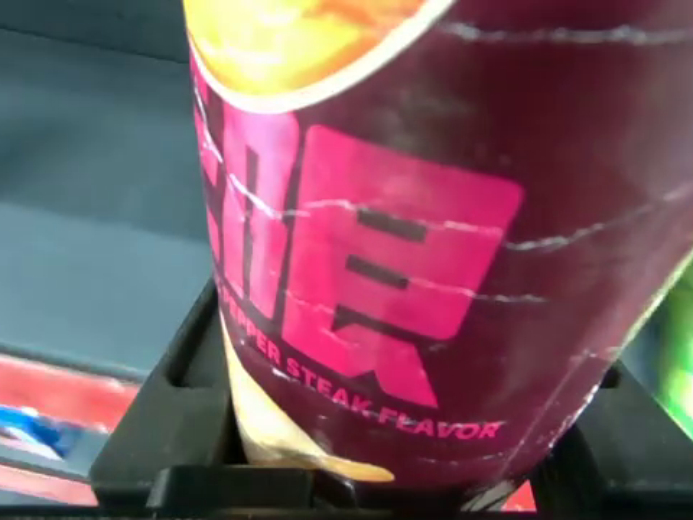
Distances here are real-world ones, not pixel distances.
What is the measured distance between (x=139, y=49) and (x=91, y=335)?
0.31 metres

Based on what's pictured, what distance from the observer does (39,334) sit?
33.3 centimetres

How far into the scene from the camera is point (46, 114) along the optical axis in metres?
0.47

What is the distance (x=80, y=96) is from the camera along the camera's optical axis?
0.49 meters

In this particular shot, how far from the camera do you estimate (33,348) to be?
0.32 meters

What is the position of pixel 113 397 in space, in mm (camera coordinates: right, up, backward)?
(-158, -93, -317)

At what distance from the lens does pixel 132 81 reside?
0.50m

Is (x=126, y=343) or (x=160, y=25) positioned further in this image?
(x=160, y=25)

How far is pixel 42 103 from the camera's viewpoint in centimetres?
47.7

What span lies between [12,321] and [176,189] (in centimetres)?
17.0

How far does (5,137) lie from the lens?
17.67 inches

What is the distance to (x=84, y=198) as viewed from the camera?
42.1cm

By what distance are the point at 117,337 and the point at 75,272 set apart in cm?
7.8

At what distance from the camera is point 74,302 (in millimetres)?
355

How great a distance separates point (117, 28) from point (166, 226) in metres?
0.23

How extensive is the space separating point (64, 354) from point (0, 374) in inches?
1.75

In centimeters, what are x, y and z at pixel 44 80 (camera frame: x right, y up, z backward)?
(-31.8, 18.9, -48.9)

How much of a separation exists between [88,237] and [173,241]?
0.07m

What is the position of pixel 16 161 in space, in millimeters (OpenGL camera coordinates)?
(-308, 92, -434)
